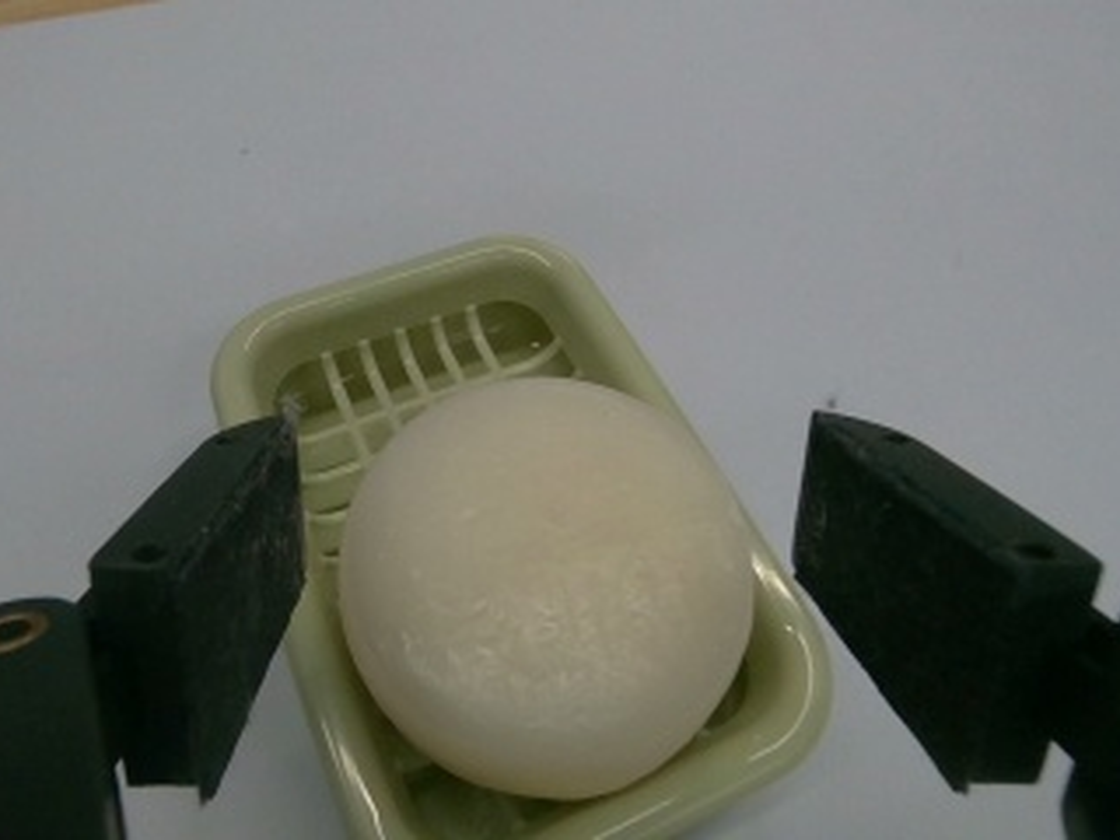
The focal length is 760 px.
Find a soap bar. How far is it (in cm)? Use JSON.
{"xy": [547, 586], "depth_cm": 11.1}
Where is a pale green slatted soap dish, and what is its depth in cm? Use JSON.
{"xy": [484, 313], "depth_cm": 17.8}
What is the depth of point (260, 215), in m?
0.219
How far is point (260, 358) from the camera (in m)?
0.159
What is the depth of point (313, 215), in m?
0.219
